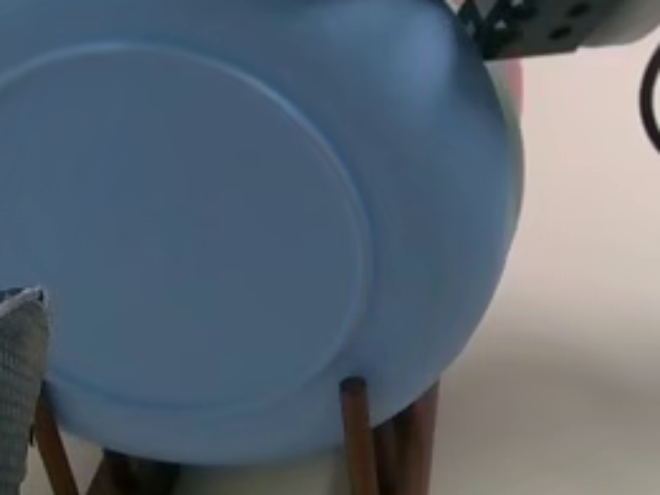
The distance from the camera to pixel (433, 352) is 10.8 inches.
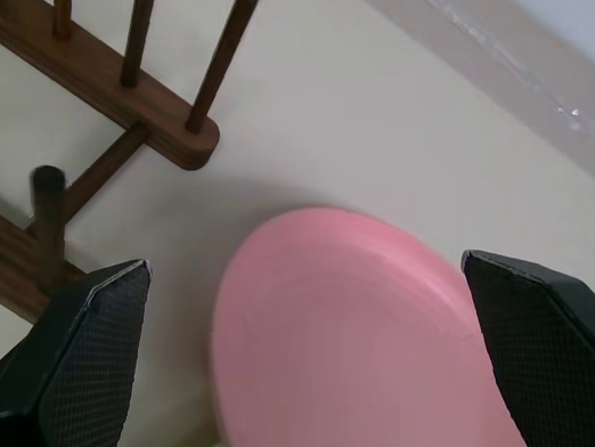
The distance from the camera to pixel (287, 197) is 10.2 inches.
